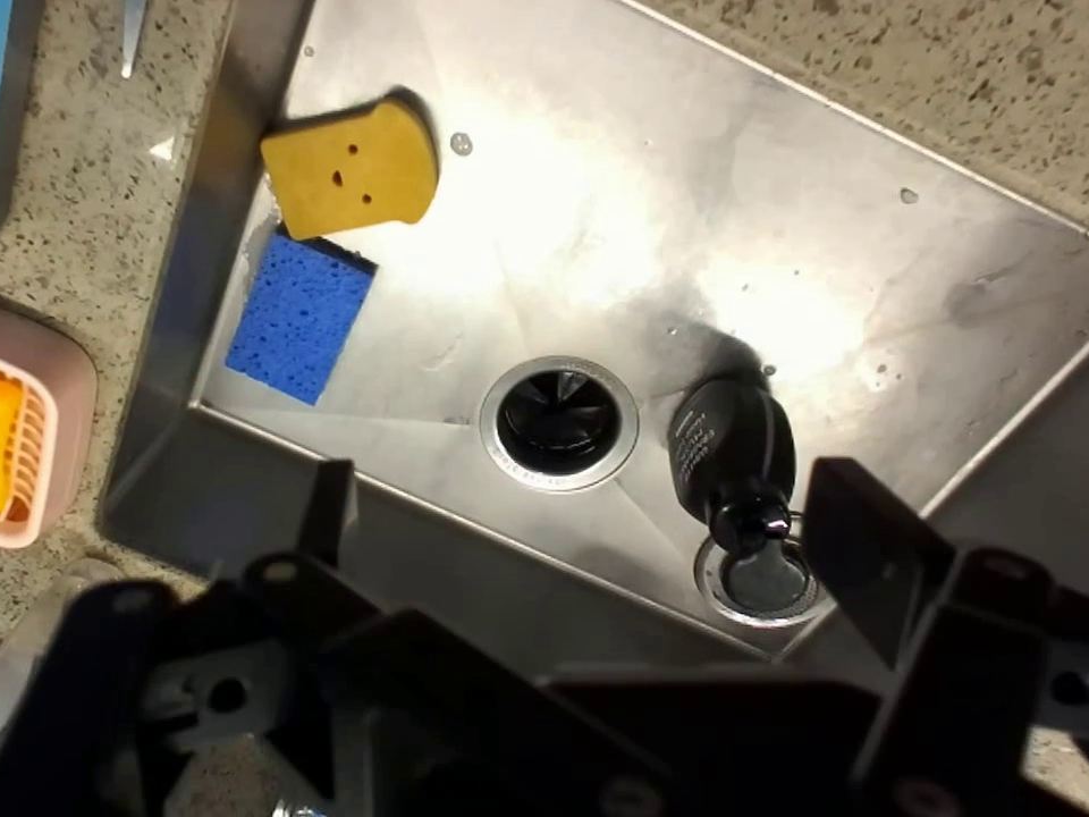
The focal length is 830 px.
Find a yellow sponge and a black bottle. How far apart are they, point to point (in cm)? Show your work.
Yellow sponge: pixel (353, 166), depth ≈ 52.3 cm
Black bottle: pixel (731, 444), depth ≈ 50.4 cm
Offset across the image ≈ 28.9 cm
Depth offset = 52.3 − 50.4 = 1.9 cm
Straight-line distance = √(offset across the image² + depth offset²) = √(28.9² + 1.9²) = 29.0 cm
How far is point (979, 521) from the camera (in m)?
0.58
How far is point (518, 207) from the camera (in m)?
0.54
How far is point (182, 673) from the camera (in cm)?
10.7
